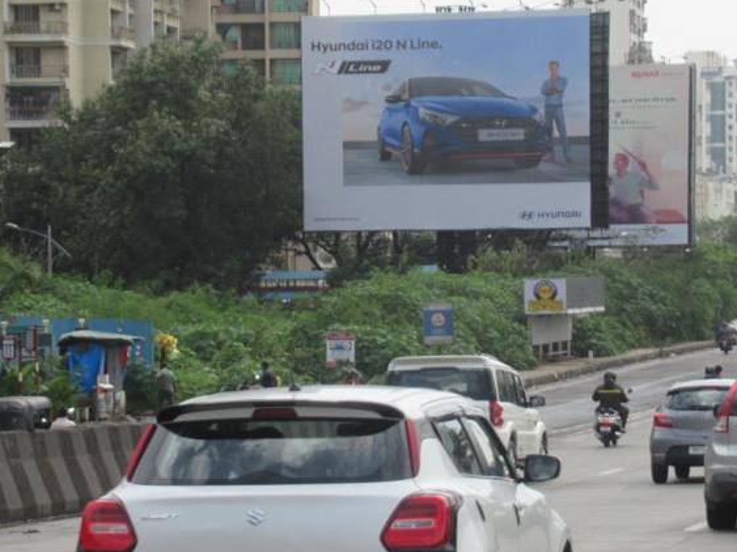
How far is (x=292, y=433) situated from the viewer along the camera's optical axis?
9587mm

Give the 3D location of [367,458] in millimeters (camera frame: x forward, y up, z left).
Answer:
(9510, -768, 6)

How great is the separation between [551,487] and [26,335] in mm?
20390

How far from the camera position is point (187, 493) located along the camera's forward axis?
9.44 m

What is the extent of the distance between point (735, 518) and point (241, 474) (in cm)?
1268

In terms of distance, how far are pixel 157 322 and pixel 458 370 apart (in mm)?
37240

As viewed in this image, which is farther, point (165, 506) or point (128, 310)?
point (128, 310)

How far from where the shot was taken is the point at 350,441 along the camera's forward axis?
9.56m

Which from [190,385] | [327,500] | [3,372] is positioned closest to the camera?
[327,500]

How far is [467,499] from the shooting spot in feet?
31.7

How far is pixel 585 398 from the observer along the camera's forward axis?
70.1m

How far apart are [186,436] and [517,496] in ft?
6.25

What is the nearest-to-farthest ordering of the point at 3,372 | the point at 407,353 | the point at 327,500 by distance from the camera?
the point at 327,500 < the point at 3,372 < the point at 407,353

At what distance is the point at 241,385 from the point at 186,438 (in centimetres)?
4586

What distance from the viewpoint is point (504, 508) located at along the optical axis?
10.3 meters

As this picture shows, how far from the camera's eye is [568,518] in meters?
24.1

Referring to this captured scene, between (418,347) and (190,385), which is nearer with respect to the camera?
(190,385)

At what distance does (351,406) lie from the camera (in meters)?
9.61

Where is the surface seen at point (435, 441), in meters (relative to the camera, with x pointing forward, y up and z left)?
(9.83, -0.72, -0.29)

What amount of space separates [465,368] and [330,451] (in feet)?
76.1

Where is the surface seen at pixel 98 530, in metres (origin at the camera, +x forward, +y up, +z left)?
(9.48, -1.07, 1.13)

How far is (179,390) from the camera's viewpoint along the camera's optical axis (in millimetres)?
58084

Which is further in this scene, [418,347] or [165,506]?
[418,347]
